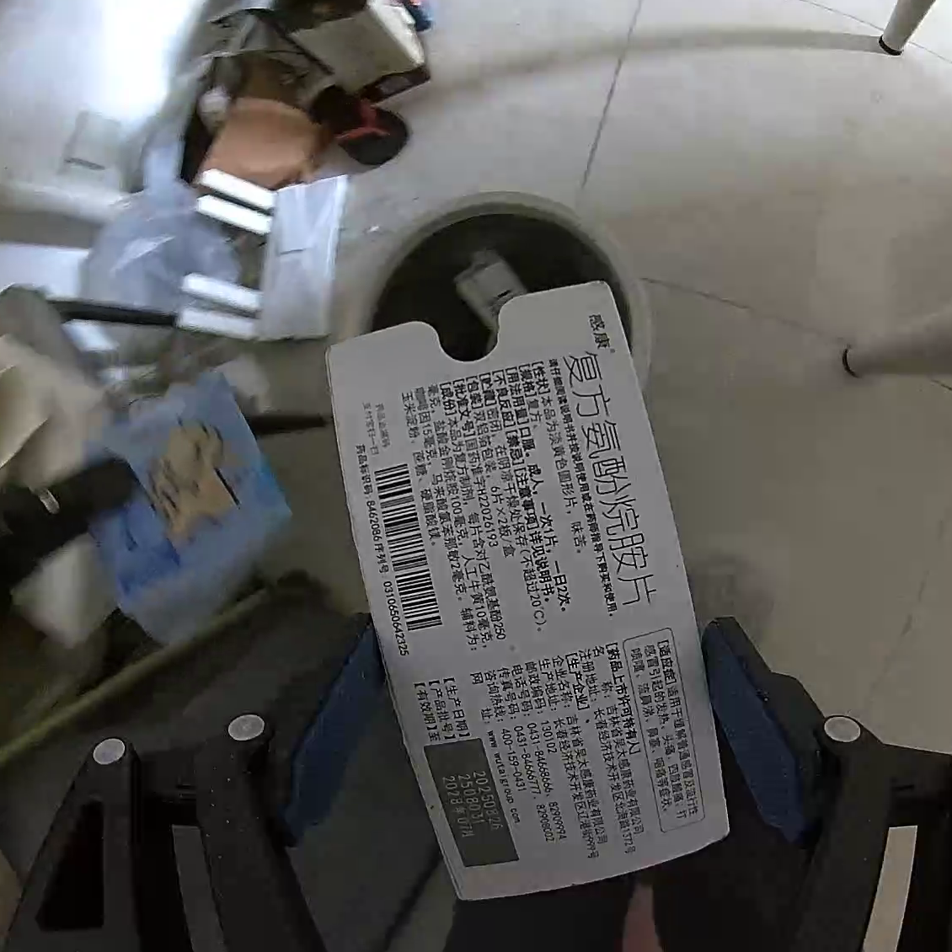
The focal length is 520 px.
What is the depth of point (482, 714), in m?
0.108
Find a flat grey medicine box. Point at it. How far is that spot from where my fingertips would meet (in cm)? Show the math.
Where the fingertips would meet: pixel (548, 622), depth: about 12.9 cm
Flat grey medicine box: pixel (513, 505), depth: about 11.4 cm
Ahead = object depth - fingertip depth = 11.4 - 12.9 = -1.5 cm
Right of the fingertips: about -0.8 cm
Down from the fingertips: about -3.1 cm
Total distance = sqrt(ahead^2 + right^2 + down^2) = sqrt((-1.5)^2 + (-0.8)^2 + (-3.1)^2) = 3.5 cm
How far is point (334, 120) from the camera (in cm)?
61.1
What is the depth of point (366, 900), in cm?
35.7
